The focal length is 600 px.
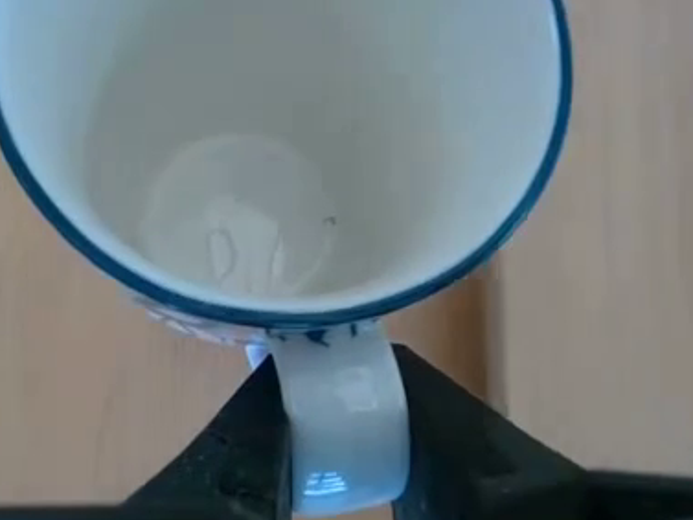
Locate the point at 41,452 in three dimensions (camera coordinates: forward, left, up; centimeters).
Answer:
(19.8, 10.8, -6.9)

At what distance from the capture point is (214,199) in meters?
0.136

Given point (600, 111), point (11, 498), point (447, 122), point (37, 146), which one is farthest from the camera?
point (600, 111)

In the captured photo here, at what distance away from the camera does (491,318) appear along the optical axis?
0.685 feet

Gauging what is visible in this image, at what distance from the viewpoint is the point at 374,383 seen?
0.288ft

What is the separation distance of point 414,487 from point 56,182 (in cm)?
6.5

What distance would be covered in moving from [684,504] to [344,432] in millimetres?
50

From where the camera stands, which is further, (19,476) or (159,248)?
(19,476)

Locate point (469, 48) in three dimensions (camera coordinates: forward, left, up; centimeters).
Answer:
(11.0, -2.1, 3.7)

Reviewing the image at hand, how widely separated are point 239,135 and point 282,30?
0.026 m

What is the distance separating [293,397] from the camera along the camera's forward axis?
0.277ft

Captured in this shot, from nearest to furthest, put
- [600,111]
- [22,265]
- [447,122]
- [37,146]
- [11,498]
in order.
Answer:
[37,146], [447,122], [11,498], [22,265], [600,111]

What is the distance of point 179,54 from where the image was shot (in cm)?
12.3

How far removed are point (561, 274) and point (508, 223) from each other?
135 millimetres

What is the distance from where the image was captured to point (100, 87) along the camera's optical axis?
0.112 m

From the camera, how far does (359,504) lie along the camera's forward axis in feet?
0.289

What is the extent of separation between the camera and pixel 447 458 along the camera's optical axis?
0.229ft

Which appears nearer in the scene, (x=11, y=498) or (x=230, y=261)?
(x=230, y=261)

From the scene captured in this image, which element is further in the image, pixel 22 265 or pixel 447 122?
pixel 22 265

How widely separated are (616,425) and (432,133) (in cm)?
12.9

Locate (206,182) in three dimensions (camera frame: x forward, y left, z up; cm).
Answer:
(13.7, 3.2, 1.8)

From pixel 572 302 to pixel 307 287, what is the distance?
11.4cm

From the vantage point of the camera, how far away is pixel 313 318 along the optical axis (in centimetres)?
7.9
